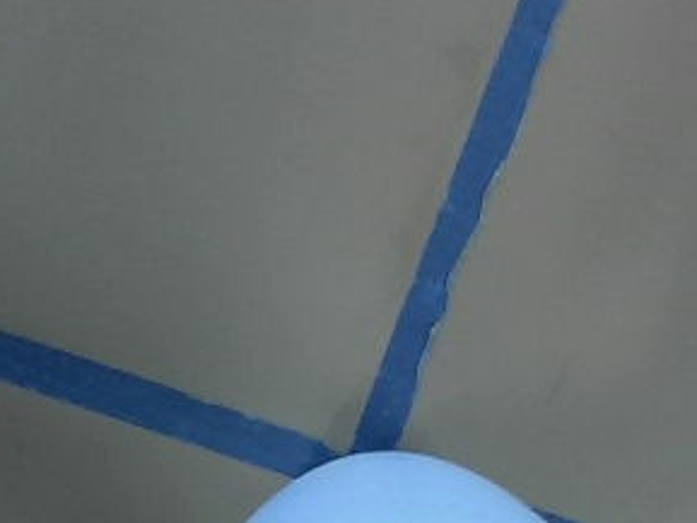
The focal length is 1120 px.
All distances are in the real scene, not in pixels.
[INFO] range the spot at pixel (300, 165) to the spot at pixel (625, 203): 72 millimetres
[INFO] lens-to-spot at pixel (625, 203) distance: 246 millimetres
[INFO] the spot at pixel (478, 140) → the spot at pixel (664, 116) length: 42 millimetres
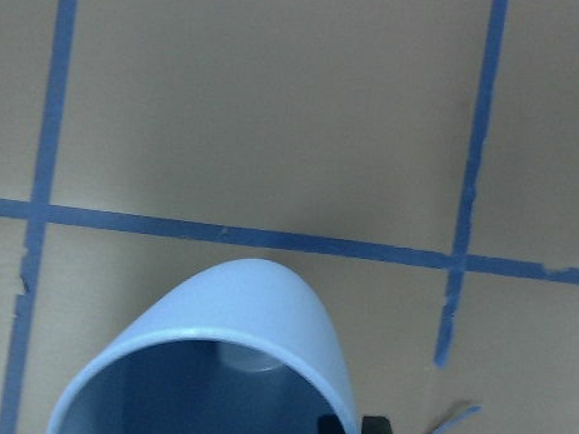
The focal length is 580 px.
[INFO] range the spot at pixel (259, 51) to the spot at pixel (93, 51): 90 millimetres
[INFO] lens-to-spot at pixel (146, 303) distance: 325 millimetres
[INFO] the spot at pixel (548, 252) → the spot at pixel (337, 44) length: 176 millimetres
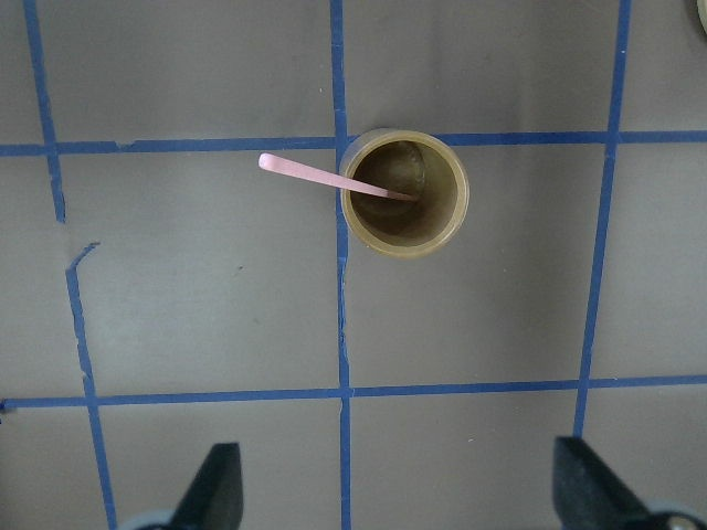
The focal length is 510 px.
[INFO] range the spot at pixel (464, 448) to the spot at pixel (266, 128): 365 millimetres
[INFO] lens-to-spot at pixel (618, 353) distance: 499 millimetres
[INFO] the spot at pixel (400, 512) → the spot at pixel (327, 363) length: 188 millimetres
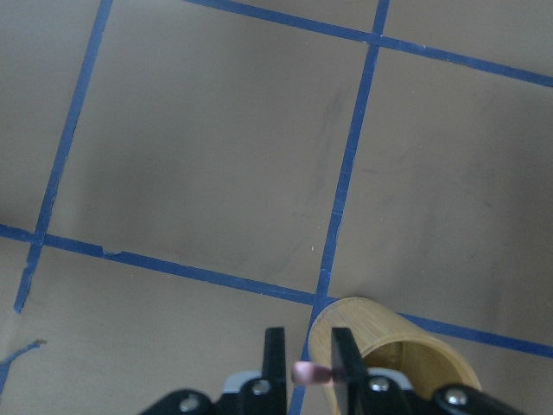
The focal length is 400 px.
[INFO] range the spot at pixel (385, 58) to the spot at pixel (364, 28): 34 millimetres
[INFO] lens-to-spot at pixel (241, 31) distance: 356 millimetres
[INFO] the spot at pixel (241, 31) → the spot at pixel (170, 57) length: 67 millimetres
